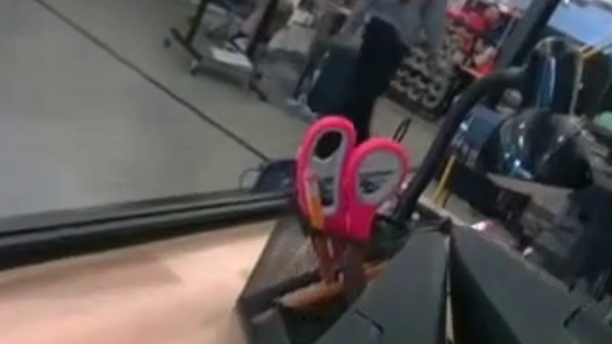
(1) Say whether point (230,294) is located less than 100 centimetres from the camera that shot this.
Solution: yes
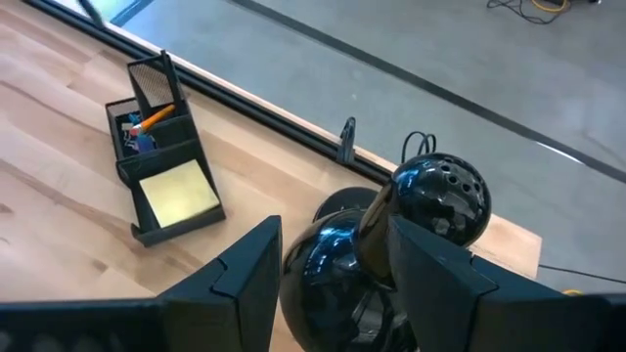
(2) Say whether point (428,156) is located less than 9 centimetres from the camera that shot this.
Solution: no
